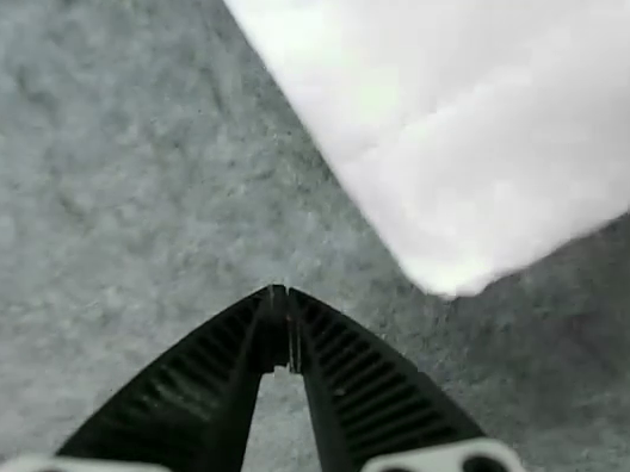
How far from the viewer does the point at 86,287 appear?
0.566ft

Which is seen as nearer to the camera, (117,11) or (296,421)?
(117,11)

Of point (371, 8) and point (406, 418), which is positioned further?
point (371, 8)

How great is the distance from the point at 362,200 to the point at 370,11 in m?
0.050

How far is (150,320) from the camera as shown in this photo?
177 mm

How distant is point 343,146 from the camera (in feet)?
0.483

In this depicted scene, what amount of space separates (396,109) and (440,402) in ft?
0.264

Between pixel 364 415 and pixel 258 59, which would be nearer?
pixel 364 415

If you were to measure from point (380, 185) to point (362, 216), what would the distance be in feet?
0.053

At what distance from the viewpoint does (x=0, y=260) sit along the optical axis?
0.169 metres

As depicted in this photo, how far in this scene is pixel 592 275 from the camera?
170 mm

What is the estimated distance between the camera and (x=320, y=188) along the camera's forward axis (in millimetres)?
159

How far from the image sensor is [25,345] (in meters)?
0.181

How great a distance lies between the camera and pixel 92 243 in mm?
166

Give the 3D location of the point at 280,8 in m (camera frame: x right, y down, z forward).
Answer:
(-0.009, -0.057, 0.134)

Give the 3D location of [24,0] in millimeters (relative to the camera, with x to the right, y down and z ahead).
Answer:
(-75, -61, 137)

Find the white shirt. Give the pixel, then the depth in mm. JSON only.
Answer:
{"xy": [500, 87], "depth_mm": 143}

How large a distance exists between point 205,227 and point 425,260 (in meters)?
0.066
